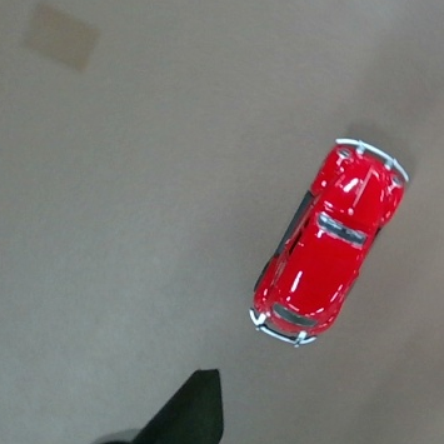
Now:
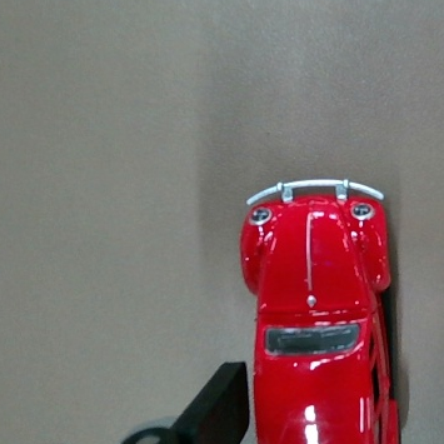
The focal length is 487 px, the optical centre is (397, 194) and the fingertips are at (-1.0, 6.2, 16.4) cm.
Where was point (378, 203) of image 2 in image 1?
[403, 182]
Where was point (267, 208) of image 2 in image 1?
[348, 150]
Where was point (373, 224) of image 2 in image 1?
[397, 192]
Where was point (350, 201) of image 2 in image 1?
[391, 172]
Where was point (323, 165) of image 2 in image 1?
[386, 140]
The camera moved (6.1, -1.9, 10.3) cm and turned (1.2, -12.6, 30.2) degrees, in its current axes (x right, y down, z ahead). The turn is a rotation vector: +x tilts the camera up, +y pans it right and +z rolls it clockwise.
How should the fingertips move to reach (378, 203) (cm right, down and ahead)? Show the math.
Match in image 1: (403, 182)
Lens distortion: small
With the camera's turn undone = (403, 182) rotated by (-1.2, 12.6, -30.2) degrees = (503, 162)
Parallax in x = 503 - 378 = 125 px
Pixels from centre = 503 - 397 = 106 px
Depth = (focal length * move right - pixels from centre * move ahead) / parallax = (487 * 6.1 - 106 * 10.3) / 125 = (2970.7 - 1091.8) / 125 = 1878.9 / 125 = 15.0 cm
Right of the camera = (x - centre x) * depth / focal length = (378 - 397) * 15.0 / 487 = -0.6 cm
Down from the camera = (y - centre y) * depth / focal length = (203 - 194) * 15.0 / 487 = 0.3 cm
Offset = (right, down, depth) - fingertips = (-0.6, 0.3, 15.0) - (-1.0, 6.2, 16.4) = (0.4, -5.9, -1.4) cm
Between the fingers? no
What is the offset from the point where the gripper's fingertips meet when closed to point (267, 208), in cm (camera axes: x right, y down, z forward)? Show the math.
Match in image 1: (348, 150)
Lens distortion: small
With the camera's turn undone = (348, 150) rotated by (-1.2, 12.6, -30.2) degrees = (438, 163)
Parallax in x = 438 - 267 = 171 px
Pixels from centre = 438 - 397 = 41 px
Depth = (focal length * move right - pixels from centre * move ahead) / parallax = (487 * 6.1 - 41 * 10.3) / 171 = (2970.7 - 422.3) / 171 = 2548.4 / 171 = 14.9 cm
Right of the camera = (x - centre x) * depth / focal length = (267 - 397) * 14.9 / 487 = -4.0 cm
Down from the camera = (y - centre y) * depth / focal length = (208 - 194) * 14.9 / 487 = 0.4 cm
Offset = (right, down, depth) - fingertips = (-4.0, 0.4, 14.9) - (-1.0, 6.2, 16.4) = (-3.0, -5.8, -1.5) cm
Between the fingers? no
